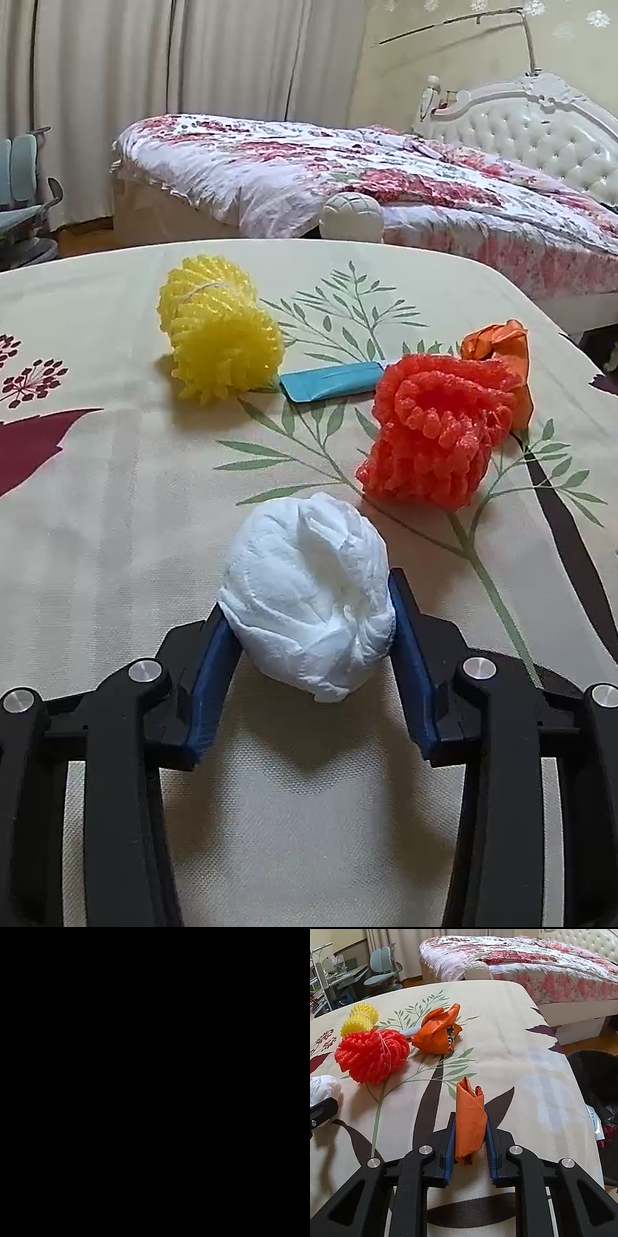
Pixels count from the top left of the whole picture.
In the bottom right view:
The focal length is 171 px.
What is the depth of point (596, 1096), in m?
0.324
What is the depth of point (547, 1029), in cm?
22.6
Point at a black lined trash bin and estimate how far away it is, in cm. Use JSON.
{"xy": [617, 1091], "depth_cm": 28.5}
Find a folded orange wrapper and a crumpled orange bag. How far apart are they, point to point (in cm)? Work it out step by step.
Folded orange wrapper: pixel (469, 1119), depth ≈ 10.1 cm
Crumpled orange bag: pixel (438, 1030), depth ≈ 17.3 cm
Offset in the image plane ≈ 8.1 cm
Depth offset = 17.3 - 10.1 = 7.2 cm
Straight-line distance = sqrt(offset in the image plane^2 + depth offset^2) = sqrt(8.1^2 + 7.2^2) = 10.8 cm
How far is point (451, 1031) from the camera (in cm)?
18.7
